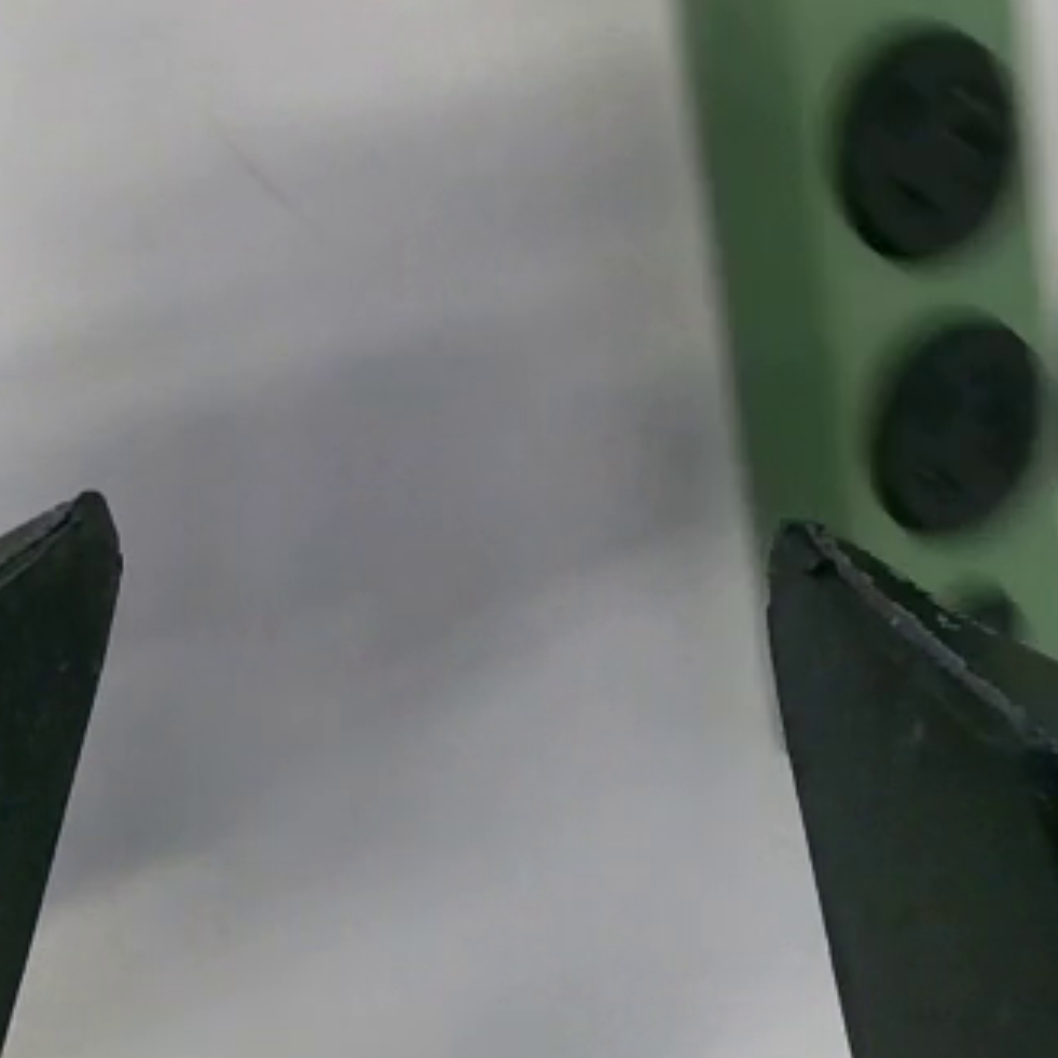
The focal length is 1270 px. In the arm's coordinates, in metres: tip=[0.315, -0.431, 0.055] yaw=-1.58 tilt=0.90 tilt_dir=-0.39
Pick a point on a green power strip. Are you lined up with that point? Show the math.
Green power strip: at (794, 17)
Where the gripper would land if lowered vertically: (332, 493)
Offset right in the picture ≈ 0.058 m
Offset up in the picture ≈ 0.070 m
Picture right, in the arm's axes = (cos(yaw), sin(yaw)) = (cos(-1.58), sin(-1.58)) = (-0.009, -1.000)
Picture up, in the arm's axes = (-sin(yaw), cos(yaw)) = (1.000, -0.009)
Move = offset right × picture right + offset up × picture up = 0.058 × (-0.009, -1.000) + 0.070 × (1.000, -0.009) = (0.069, -0.059) m
New position = tip + move = (0.315, -0.431) + (0.069, -0.059) = (0.384, -0.490) m
Length of the move = √(0.069² + (-0.059)²) = 0.091 m
Lined up (within 0.02 m)? 0.091 ≥ 0.02, so no
